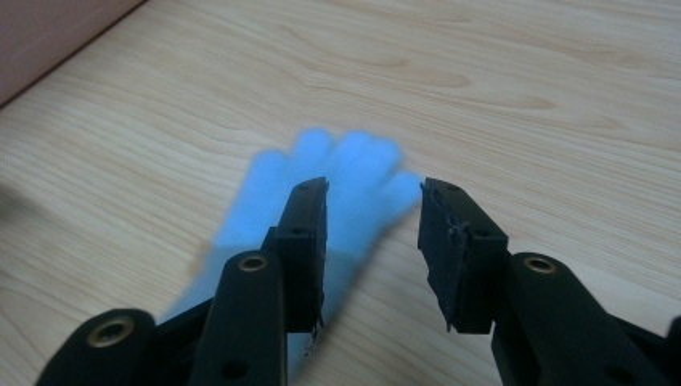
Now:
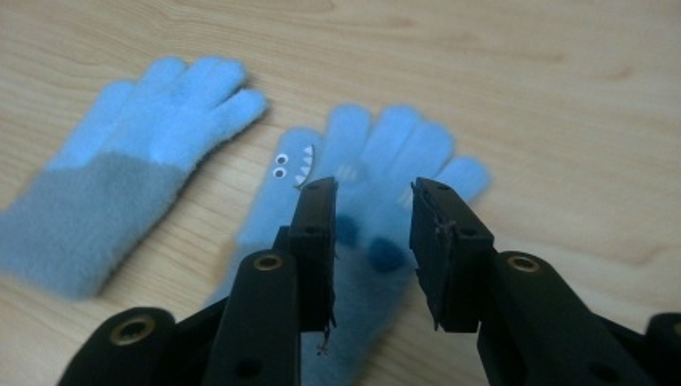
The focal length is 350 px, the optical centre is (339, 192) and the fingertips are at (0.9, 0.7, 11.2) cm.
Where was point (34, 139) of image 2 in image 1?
[189, 205]
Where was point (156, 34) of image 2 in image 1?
[294, 100]
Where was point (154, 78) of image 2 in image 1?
[305, 150]
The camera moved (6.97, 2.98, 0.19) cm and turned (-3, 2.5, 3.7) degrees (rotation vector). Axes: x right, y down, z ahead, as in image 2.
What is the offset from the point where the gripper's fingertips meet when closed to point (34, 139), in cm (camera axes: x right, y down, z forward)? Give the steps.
In image 1: (189, 205)
Lens distortion: small
Corrected for the turn = (189, 205) rotated by (3, -2.5, -3.7) degrees = (171, 197)
Shift in x = 171 - 34 = 137 px
Pixels from centre = 171 - 339 = -168 px
Depth = (focal length * move right - pixels from centre * move ahead) / shift = (350 * 6.97 - (-168) * 0.19) / 137 = (2439.5 - (-31.92)) / 137 = 2471.42 / 137 = 18.0 cm
Right of the camera ~ -15.9 cm
Down from the camera ~ -2.8 cm
Offset = (right, down, depth) - fingertips = (-15.9, -2.8, 18.0) - (0.9, 0.7, 11.2) = (-16.8, -3.5, 6.8) cm
If I closed now, would that point be between the fingertips? no
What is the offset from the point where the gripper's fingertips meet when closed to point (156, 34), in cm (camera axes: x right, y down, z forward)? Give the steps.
In image 1: (294, 100)
Lens distortion: small
Corrected for the turn = (294, 100) rotated by (3, -2.5, -3.7) degrees = (271, 83)
Shift in x = 271 - 156 = 115 px
Pixels from centre = 271 - 339 = -68 px
Depth = (focal length * move right - pixels from centre * move ahead) / shift = (350 * 6.97 - (-68) * 0.19) / 115 = (2439.5 - (-12.92)) / 115 = 2452.42 / 115 = 21.3 cm
Right of the camera ~ -11.3 cm
Down from the camera ~ -9.7 cm
Offset = (right, down, depth) - fingertips = (-11.3, -9.7, 21.3) - (0.9, 0.7, 11.2) = (-12.2, -10.4, 10.1) cm
If I closed now, would that point be between the fingertips? no
